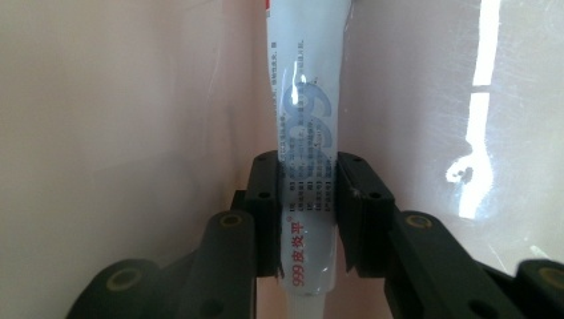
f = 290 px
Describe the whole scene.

A white tube with printed text, including red characters near its lower end, stands out between two black gripper fingers. The surroundings are smooth and pale, with a pinkish-beige tone on the left and bright reflections on the right.

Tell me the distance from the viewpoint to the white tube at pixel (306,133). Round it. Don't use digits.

nine centimetres

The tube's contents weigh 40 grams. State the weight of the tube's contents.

40 grams.

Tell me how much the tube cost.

The photo can't tell me its price.

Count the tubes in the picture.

There is one tube.

